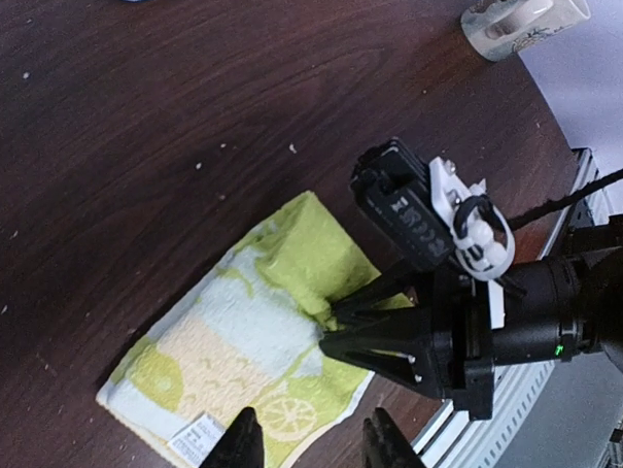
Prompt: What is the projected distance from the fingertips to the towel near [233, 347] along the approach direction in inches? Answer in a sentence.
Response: That'd be 3.5 inches.

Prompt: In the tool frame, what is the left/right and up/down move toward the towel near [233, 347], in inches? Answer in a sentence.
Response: Move the gripper 1.8 inches left and 1.9 inches down.

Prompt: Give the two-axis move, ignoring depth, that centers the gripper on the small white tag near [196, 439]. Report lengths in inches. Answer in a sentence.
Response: Slide 2.8 inches left and 3.8 inches down.

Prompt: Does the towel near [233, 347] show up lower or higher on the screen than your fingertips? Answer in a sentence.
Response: The towel near [233, 347] is higher in the photo.

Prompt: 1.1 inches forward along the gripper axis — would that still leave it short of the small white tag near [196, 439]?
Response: Yes.

